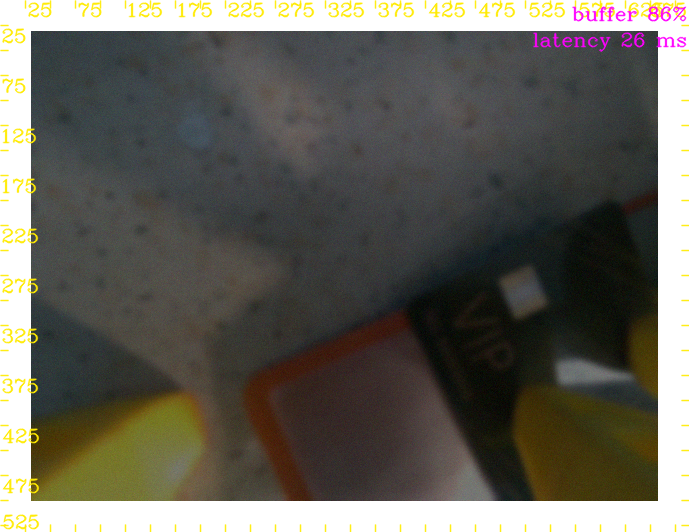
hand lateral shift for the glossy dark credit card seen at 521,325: right: 4.2 cm
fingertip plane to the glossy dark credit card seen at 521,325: 1.0 cm
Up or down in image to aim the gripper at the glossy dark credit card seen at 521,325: up
